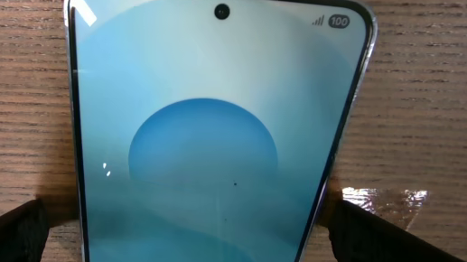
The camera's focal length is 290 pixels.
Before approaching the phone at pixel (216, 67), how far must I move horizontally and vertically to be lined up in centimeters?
0.7 to the right; 5.0 up

